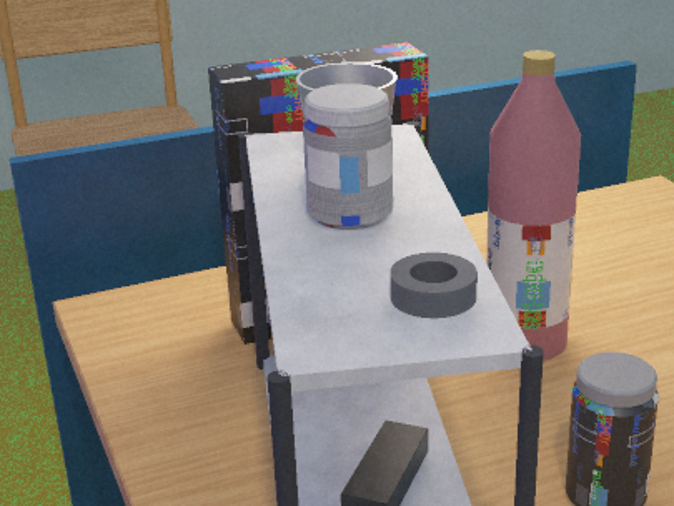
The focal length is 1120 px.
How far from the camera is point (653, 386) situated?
0.866m

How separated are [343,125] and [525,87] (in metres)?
0.296

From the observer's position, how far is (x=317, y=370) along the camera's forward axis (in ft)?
2.206

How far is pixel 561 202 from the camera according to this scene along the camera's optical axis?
1.061m

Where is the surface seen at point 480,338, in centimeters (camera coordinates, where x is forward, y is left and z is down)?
(69.8, -9.0, 5.4)

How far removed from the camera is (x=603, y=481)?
893mm

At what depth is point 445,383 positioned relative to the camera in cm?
110.6

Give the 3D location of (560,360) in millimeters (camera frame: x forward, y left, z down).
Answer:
(1136, -230, 111)

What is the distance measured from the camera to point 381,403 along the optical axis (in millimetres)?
1060

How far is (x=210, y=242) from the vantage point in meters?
1.442

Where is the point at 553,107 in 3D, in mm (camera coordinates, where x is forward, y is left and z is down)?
(1035, -202, -136)

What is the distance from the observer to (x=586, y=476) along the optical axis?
0.900 metres

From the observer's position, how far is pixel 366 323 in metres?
0.720

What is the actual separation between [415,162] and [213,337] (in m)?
0.355
